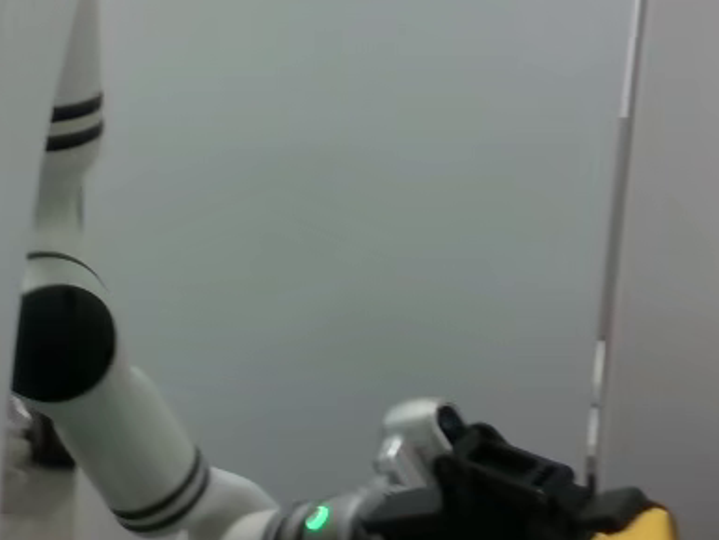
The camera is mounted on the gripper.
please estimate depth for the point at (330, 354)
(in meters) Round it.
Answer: About 0.78 m.
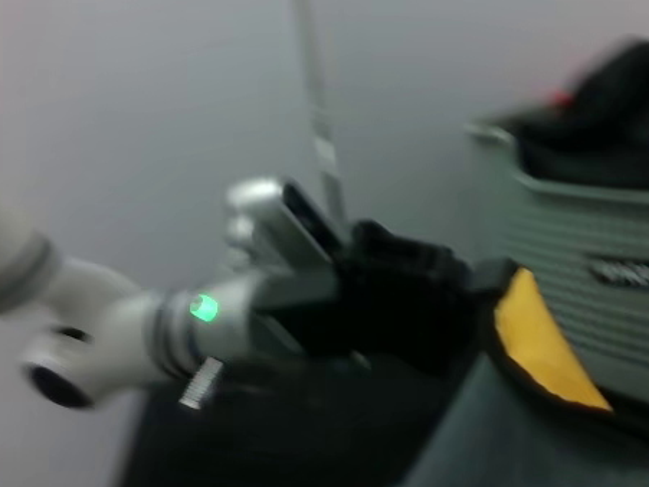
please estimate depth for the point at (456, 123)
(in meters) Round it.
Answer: About 0.77 m.
